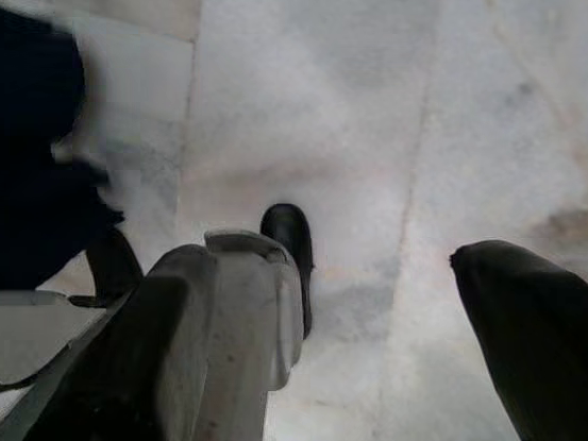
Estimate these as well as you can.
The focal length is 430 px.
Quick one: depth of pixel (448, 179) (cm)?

58.5 centimetres

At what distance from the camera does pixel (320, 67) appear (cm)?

58.6 centimetres

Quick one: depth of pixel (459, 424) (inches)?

24.4 inches

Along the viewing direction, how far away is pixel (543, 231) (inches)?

22.9 inches

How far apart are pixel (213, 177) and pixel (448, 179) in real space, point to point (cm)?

32.7 centimetres

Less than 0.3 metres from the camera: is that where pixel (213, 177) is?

nope

